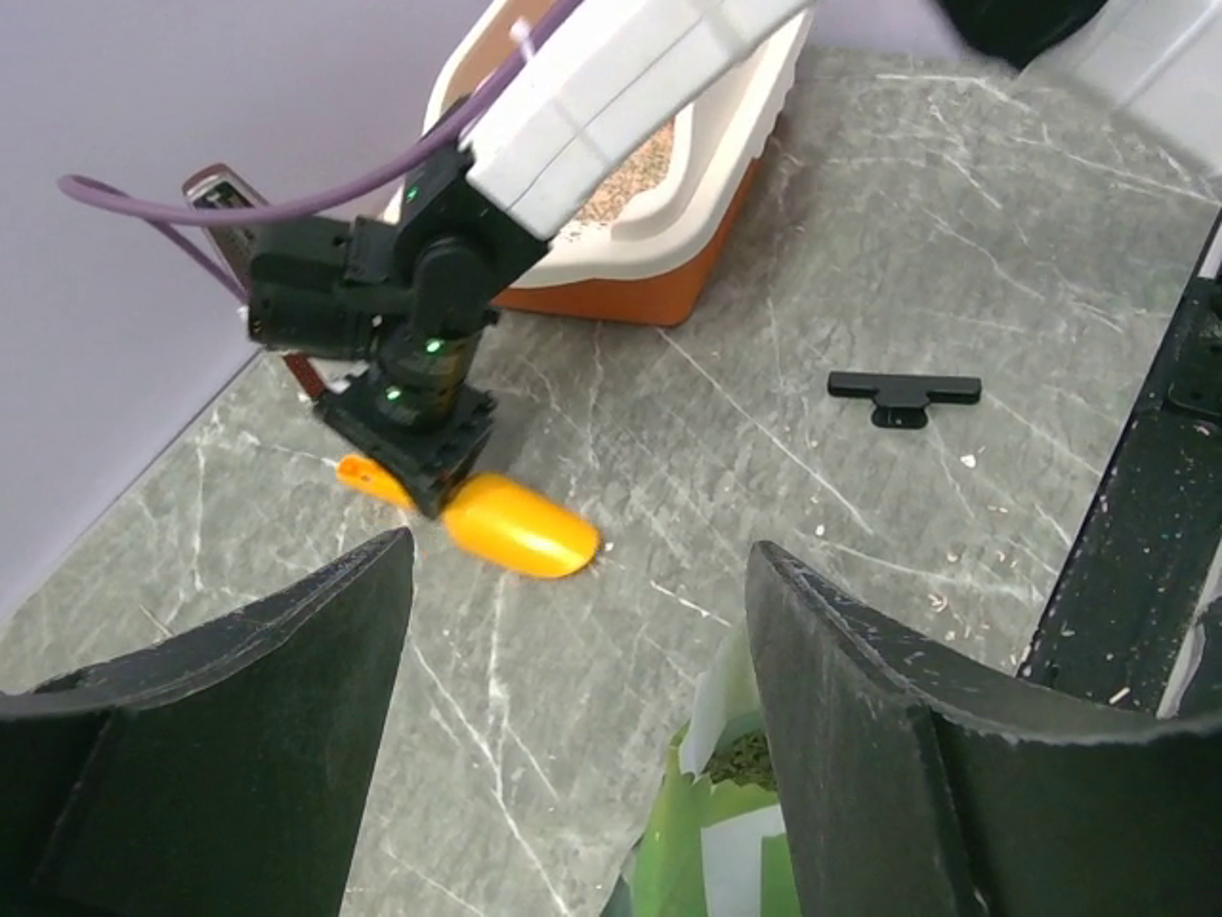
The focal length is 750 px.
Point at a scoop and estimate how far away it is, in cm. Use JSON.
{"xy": [493, 516], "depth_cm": 51.4}
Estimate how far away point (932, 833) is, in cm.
6.4
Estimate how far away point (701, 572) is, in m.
0.492
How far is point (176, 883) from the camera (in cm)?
7.2
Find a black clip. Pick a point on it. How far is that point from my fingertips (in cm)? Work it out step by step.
Where the fingertips would meet: pixel (578, 552), depth ≈ 14.9 cm
Black clip: pixel (902, 396), depth ≈ 50.6 cm
Forward = object depth - fingertip depth = 50.6 - 14.9 = 35.7 cm
Right of the fingertips ≈ 20.5 cm
Down from the fingertips ≈ -6.3 cm
Distance = sqrt(forward^2 + right^2 + down^2) = sqrt(35.7^2 + 20.5^2 + (-6.3)^2) = 41.6 cm
